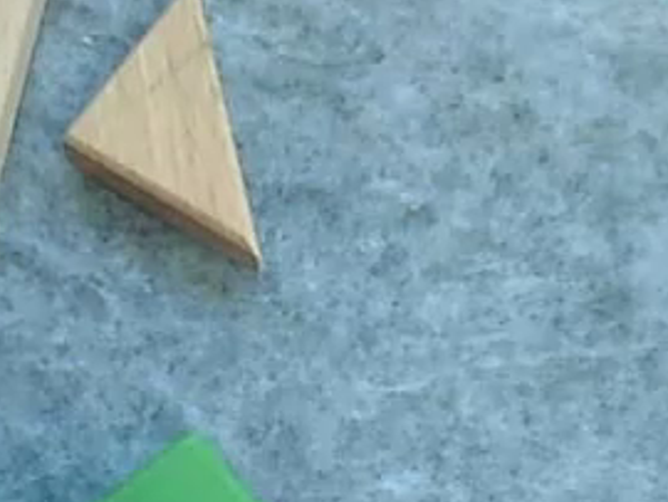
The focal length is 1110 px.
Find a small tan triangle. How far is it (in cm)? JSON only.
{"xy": [171, 129], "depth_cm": 16.0}
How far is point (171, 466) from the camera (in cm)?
14.4
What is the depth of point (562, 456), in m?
0.158
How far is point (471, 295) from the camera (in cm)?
16.4
